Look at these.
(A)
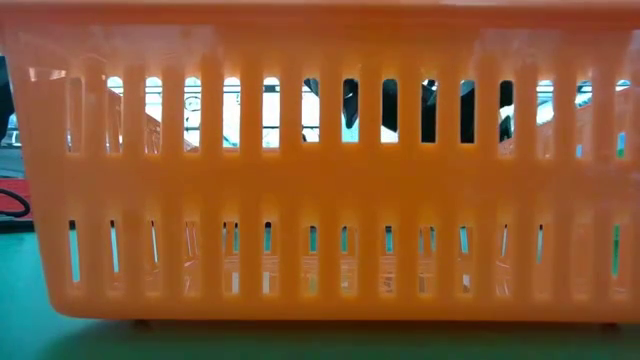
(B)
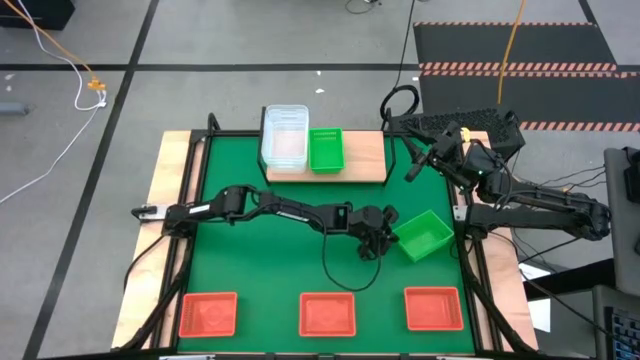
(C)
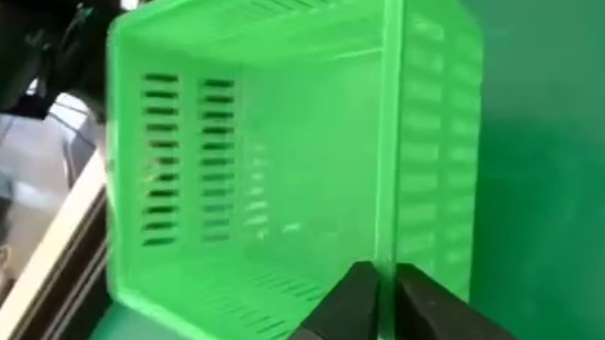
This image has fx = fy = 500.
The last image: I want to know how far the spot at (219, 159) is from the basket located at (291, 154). Around 3.8 cm.
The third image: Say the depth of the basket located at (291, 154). Somewhere near 19.9 cm.
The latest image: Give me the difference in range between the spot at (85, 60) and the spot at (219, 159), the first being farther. Estimated 4.4 cm.
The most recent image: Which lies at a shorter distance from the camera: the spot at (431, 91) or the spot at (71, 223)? The spot at (431, 91) sits closer.
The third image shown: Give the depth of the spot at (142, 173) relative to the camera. The spot at (142, 173) sits about 20.5 cm away.
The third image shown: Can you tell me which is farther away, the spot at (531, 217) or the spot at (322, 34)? The spot at (322, 34) is further away.
